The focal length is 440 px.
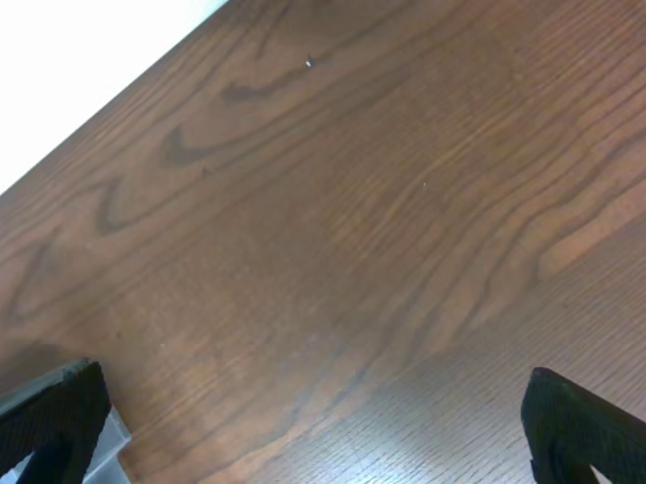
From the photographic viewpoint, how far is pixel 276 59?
0.381 metres

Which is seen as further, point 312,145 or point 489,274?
point 312,145

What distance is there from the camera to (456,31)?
35.7cm

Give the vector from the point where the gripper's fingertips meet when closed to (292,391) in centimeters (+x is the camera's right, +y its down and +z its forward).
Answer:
(-2.2, 9.2, 27.2)

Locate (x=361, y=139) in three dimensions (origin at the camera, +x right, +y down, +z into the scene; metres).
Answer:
(0.032, -0.086, 0.366)

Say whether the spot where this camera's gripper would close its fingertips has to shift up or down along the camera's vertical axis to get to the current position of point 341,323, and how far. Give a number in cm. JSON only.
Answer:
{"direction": "down", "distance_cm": 3.3}

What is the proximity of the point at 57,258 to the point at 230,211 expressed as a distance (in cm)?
18.1

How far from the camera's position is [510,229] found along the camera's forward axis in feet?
1.130

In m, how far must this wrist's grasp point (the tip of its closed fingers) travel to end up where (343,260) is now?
0.271

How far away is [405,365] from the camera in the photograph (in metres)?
0.353

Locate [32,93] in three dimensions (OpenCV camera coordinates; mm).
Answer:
(-259, -133, 377)

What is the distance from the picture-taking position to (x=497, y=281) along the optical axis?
34.5 centimetres

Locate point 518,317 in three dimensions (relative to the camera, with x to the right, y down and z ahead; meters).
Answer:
(0.151, 0.059, 0.341)

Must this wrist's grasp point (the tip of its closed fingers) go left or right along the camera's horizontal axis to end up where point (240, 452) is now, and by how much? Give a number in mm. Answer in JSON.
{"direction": "left", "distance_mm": 68}

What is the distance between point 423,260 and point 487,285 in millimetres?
53

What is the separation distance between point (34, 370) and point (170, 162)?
9.47 inches

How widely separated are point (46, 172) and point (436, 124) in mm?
368

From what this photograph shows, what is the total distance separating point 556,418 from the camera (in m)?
0.082

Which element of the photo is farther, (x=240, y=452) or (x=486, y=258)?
(x=240, y=452)

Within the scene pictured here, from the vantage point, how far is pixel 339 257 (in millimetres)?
365

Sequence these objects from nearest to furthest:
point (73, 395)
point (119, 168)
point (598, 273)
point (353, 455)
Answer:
1. point (73, 395)
2. point (598, 273)
3. point (353, 455)
4. point (119, 168)

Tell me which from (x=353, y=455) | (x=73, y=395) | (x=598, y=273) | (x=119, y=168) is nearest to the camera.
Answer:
(x=73, y=395)

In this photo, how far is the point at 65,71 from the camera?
14.73 inches

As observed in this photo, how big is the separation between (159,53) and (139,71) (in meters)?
0.026

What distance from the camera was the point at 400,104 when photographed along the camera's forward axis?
0.362 meters

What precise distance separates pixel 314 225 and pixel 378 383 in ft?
0.460

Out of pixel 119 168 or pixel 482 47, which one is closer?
pixel 482 47
